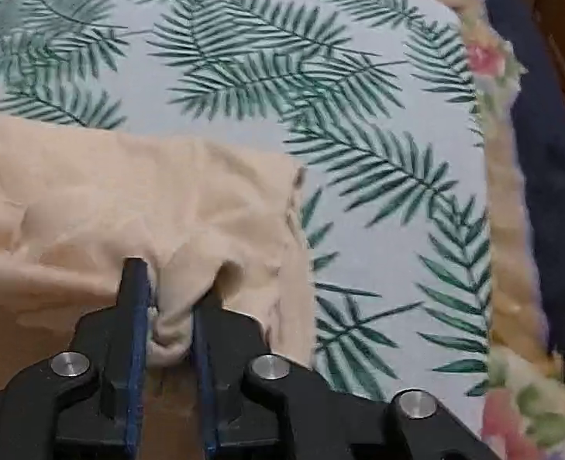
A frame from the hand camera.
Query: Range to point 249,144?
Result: About 26.4 centimetres.
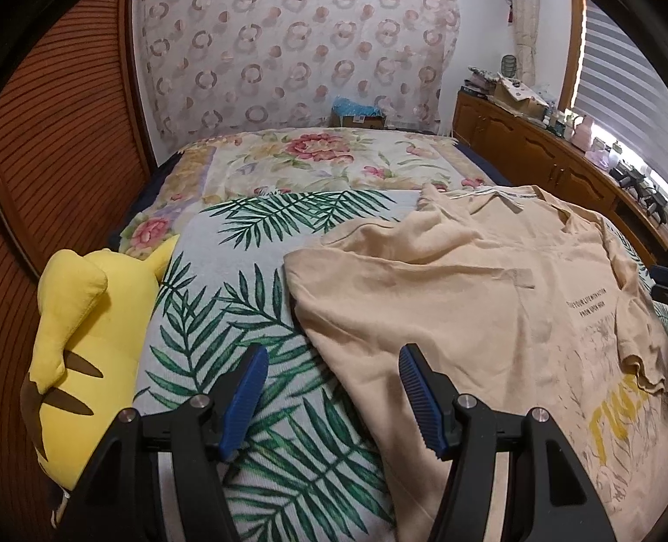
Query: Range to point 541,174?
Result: About 108.6 centimetres.
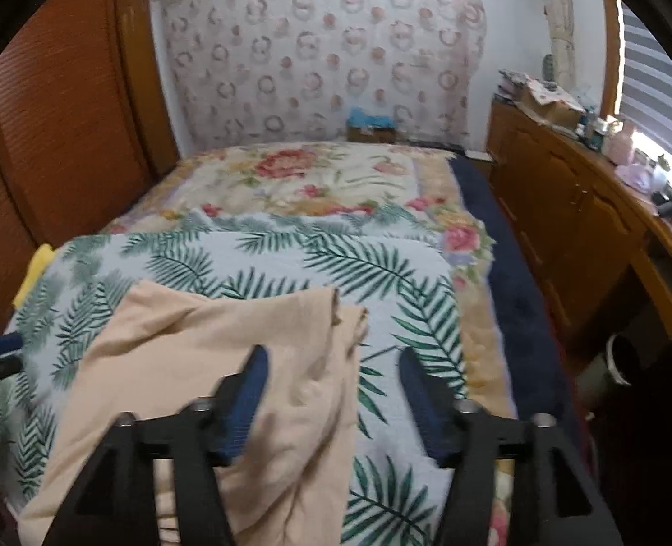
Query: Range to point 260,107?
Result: About 164.7 centimetres.
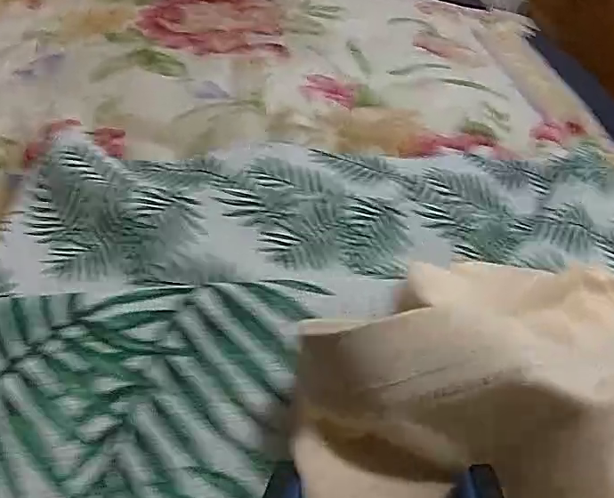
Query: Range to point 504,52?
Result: About 104.2 centimetres.
